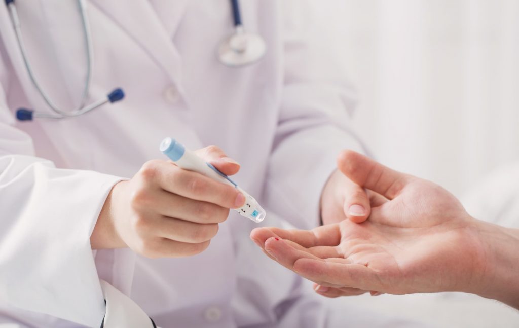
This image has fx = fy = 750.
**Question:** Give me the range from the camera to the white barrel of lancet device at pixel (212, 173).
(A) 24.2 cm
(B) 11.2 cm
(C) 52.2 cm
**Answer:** (C)

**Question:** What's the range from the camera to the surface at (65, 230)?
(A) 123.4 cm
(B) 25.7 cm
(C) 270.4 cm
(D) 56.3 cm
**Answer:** (D)

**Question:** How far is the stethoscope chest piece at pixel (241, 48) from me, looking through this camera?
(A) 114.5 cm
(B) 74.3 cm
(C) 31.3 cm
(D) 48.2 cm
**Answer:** (B)

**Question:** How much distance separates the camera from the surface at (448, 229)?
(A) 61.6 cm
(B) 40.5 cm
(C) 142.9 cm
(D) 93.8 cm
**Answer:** (A)

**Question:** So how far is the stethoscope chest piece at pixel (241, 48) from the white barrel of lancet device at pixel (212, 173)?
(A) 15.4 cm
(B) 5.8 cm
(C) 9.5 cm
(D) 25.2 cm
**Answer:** (D)

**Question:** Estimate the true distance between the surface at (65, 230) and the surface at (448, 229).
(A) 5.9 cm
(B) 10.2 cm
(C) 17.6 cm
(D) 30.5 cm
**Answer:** (D)

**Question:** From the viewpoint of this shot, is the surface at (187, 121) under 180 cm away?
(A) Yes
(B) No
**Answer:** (A)

